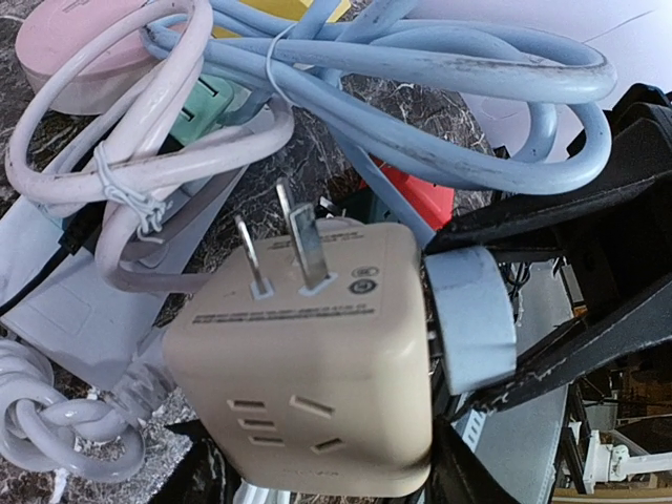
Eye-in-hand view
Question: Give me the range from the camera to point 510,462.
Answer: 40.9 cm

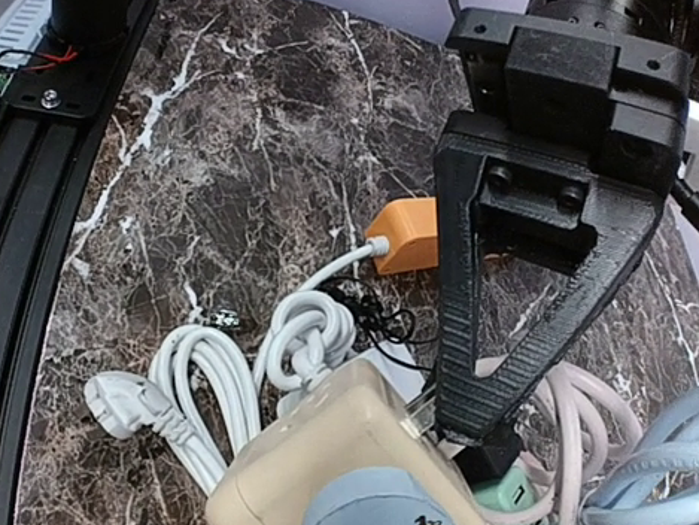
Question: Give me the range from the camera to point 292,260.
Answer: 33.4 cm

